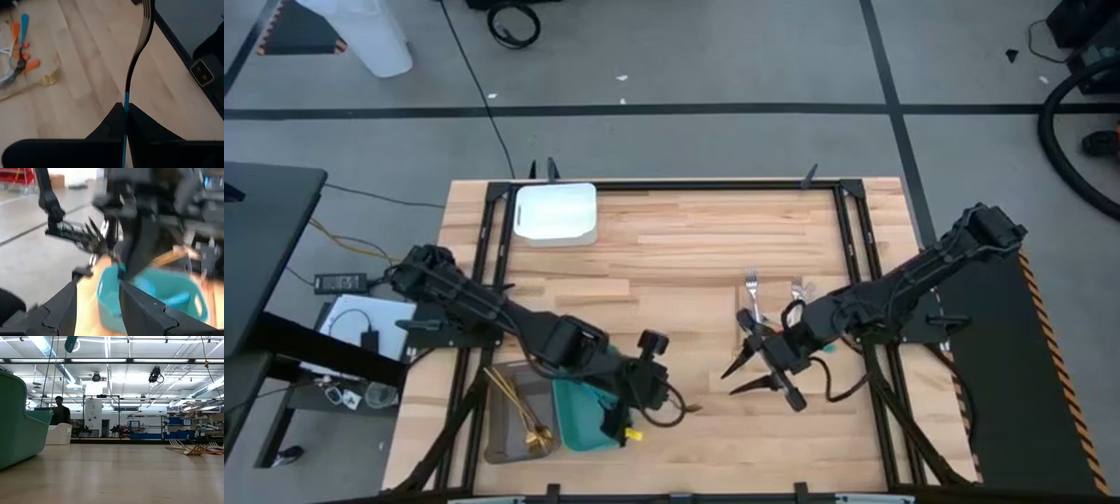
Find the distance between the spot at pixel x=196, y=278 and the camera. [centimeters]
58.9cm.
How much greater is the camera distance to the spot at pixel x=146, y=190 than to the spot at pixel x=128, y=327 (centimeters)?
10.8cm.
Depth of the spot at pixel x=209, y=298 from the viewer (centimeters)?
51.7cm.
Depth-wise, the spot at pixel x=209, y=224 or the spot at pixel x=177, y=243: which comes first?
The spot at pixel x=209, y=224.
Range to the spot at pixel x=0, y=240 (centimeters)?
236.2cm.
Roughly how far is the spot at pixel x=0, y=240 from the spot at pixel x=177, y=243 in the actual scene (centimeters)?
267.1cm.
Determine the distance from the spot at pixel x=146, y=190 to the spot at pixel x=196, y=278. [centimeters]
46.2cm.
